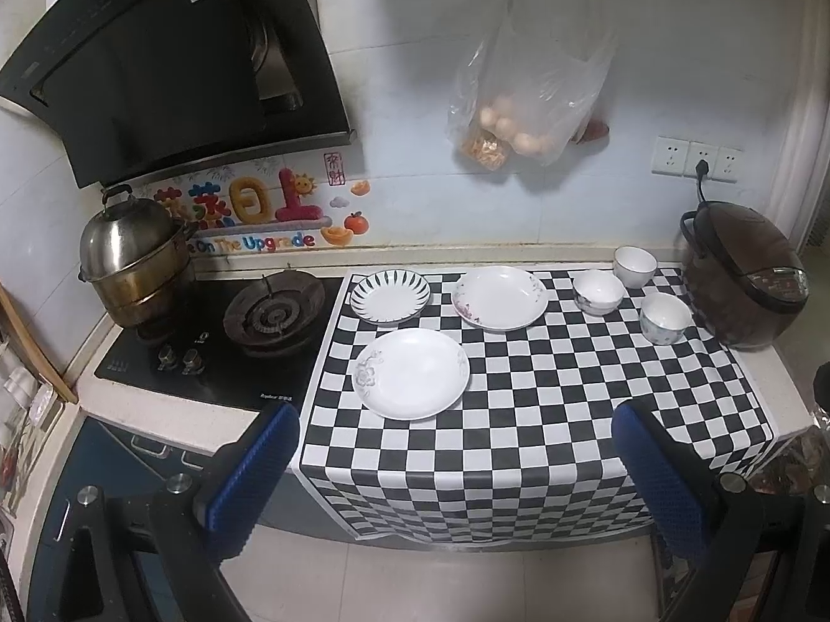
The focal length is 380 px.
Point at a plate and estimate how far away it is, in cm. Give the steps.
Position in the image: (411, 374)
Endpoints: (352, 382), (469, 366)
Span in the image = sqrt((469 - 352)**2 + (382 - 366)**2) = 118 px
Actual span ~ 21.0 cm
Distance = focal length * actual span / span in the image = 380 * 21.0 / 118 = 67.6 cm
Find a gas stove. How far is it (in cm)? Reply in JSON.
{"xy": [224, 351], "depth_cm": 72.2}
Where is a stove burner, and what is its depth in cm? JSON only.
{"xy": [269, 318], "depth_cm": 78.1}
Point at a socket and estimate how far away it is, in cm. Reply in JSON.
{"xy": [670, 152], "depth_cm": 72.9}
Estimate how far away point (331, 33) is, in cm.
60.8
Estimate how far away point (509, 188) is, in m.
0.826
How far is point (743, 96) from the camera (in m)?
0.606
